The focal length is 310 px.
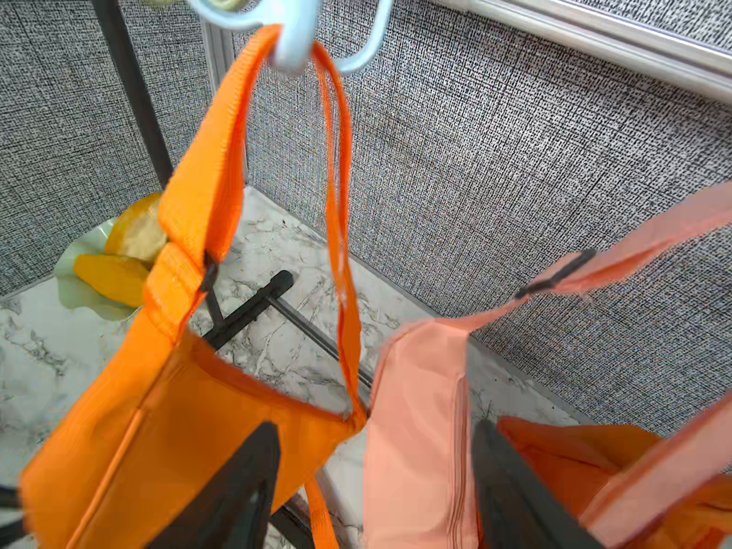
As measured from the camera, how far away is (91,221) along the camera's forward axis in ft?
2.034

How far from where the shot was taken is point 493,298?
0.564 meters

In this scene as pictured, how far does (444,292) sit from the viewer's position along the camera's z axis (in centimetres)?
62.5

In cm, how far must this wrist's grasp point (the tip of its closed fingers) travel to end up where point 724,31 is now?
41.9

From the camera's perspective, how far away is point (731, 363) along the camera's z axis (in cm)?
39.2

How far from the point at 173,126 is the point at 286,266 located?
33.4 centimetres

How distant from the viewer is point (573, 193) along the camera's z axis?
1.318ft

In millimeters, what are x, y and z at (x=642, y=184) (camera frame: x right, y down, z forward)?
(332, -101, 352)

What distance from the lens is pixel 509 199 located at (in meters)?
0.456

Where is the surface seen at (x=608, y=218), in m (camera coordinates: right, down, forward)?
(0.322, -0.070, 0.392)

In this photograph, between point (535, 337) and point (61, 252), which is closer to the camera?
point (535, 337)

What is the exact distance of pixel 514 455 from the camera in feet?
0.256

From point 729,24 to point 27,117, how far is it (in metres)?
0.854

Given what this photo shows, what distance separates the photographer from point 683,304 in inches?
15.41

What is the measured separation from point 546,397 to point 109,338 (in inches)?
29.97

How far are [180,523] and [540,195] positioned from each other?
1.604ft

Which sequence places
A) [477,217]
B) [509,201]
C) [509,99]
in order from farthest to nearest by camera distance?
[477,217]
[509,201]
[509,99]

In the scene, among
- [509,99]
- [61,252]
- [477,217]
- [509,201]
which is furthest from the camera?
[61,252]

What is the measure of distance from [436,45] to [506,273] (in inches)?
13.56

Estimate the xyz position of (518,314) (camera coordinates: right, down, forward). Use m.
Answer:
(0.278, 0.066, 0.549)

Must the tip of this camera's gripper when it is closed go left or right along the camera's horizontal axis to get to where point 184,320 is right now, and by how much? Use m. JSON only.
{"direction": "left", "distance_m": 0.091}

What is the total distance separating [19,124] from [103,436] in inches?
23.01

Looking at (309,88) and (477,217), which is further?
(309,88)

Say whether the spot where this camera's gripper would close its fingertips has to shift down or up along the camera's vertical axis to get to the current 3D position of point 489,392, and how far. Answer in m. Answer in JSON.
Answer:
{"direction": "down", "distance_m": 0.148}

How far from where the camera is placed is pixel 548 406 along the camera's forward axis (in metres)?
0.546

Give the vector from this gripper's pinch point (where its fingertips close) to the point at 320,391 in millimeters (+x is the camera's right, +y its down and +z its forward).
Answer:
(-77, 128, 411)

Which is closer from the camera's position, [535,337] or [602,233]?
[602,233]
